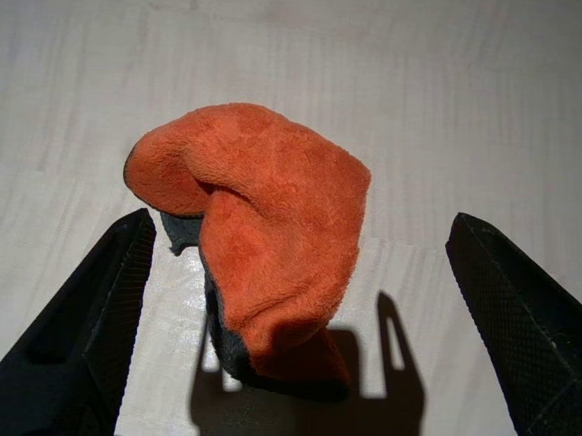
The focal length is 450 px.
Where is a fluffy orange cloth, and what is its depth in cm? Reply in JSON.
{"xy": [233, 168], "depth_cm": 22.8}
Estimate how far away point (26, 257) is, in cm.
27.8
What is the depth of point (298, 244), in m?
0.217
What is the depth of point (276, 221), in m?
0.222
